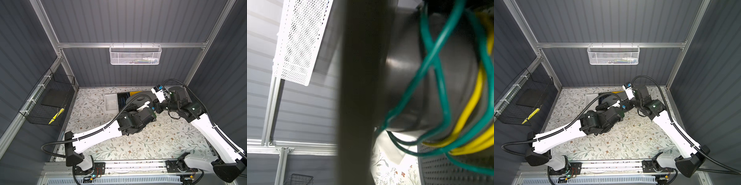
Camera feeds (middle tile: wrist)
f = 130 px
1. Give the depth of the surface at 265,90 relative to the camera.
The camera is separated from the surface at 265,90 by 20.1 inches.
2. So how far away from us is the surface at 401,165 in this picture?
Along the camera's viewing axis, the surface at 401,165 is 16.9 inches out.
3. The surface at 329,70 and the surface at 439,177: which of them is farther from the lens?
Looking at the surface at 329,70 and the surface at 439,177, the one further back is the surface at 329,70.
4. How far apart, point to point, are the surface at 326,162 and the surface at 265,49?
A string stretched from the surface at 326,162 to the surface at 265,49 would measure 23.5 inches.
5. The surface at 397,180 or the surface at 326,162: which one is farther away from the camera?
In this photo, of the surface at 397,180 and the surface at 326,162, the more distant one is the surface at 326,162.
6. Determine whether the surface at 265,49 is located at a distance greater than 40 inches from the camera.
No.
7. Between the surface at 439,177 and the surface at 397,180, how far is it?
Between the surface at 397,180 and the surface at 439,177, the distance is 16.3 inches.
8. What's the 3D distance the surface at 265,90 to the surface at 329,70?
The distance separating the surface at 265,90 and the surface at 329,70 is roughly 10.5 inches.
